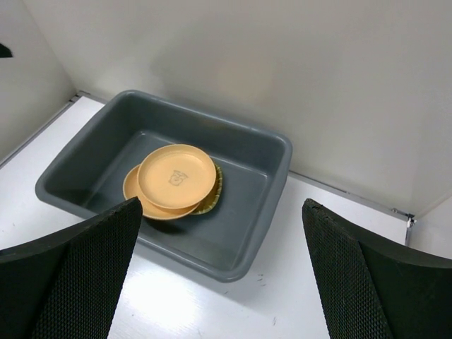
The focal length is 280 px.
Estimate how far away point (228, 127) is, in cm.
70.9
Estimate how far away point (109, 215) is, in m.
0.113
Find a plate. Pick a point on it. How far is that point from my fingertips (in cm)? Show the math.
Where the fingertips would meet: pixel (221, 203), depth: about 14.9 cm
Plate: pixel (178, 173), depth: about 74.5 cm
Ahead = object depth - fingertip depth = 74.5 - 14.9 = 59.6 cm
Right of the fingertips: about -13.9 cm
Down from the fingertips: about -0.3 cm
Distance = sqrt(ahead^2 + right^2 + down^2) = sqrt(59.6^2 + (-13.9)^2 + (-0.3)^2) = 61.2 cm
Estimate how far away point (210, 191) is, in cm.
69.8
